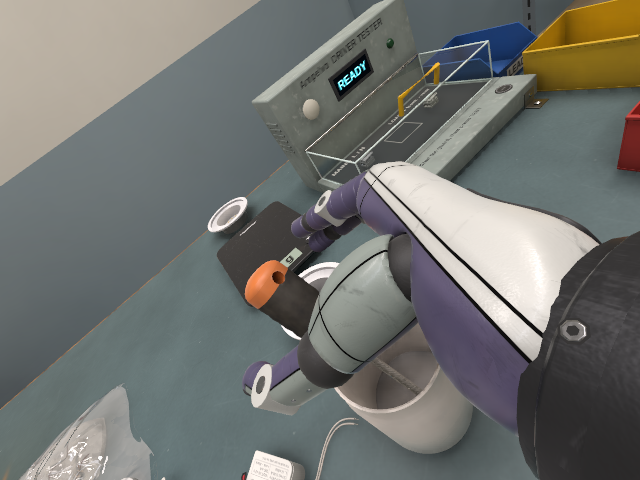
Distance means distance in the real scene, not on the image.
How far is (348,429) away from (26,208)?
206.0 cm

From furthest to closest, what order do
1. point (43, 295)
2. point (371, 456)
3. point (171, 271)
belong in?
1. point (43, 295)
2. point (171, 271)
3. point (371, 456)

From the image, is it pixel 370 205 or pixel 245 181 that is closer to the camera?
pixel 370 205

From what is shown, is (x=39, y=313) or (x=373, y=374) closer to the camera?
(x=373, y=374)

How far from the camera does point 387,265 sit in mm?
82

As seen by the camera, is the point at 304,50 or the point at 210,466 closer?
the point at 210,466

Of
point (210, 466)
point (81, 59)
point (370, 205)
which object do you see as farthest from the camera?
point (81, 59)

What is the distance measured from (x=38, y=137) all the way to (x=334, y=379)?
206.6 centimetres

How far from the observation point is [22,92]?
54.78 inches

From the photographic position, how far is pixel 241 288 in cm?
47.1

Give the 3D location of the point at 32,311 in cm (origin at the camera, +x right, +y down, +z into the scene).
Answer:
(-169.6, 42.2, 171.3)

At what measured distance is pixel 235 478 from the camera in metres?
0.29

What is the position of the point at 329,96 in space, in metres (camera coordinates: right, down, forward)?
(0.016, -0.249, 0.503)

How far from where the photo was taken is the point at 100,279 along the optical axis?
6.040ft

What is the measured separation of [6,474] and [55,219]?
1.58 m

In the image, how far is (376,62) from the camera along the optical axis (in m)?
0.53

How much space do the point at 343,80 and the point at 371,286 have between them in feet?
1.68

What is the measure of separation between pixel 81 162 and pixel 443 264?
6.814 feet

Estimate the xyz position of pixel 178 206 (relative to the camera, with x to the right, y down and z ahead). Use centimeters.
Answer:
(-94.2, -22.3, 193.2)

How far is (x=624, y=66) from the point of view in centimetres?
37.3

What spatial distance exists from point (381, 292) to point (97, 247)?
2.18 metres

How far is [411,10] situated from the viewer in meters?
1.76

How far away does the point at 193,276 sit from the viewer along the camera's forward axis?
2.004 feet
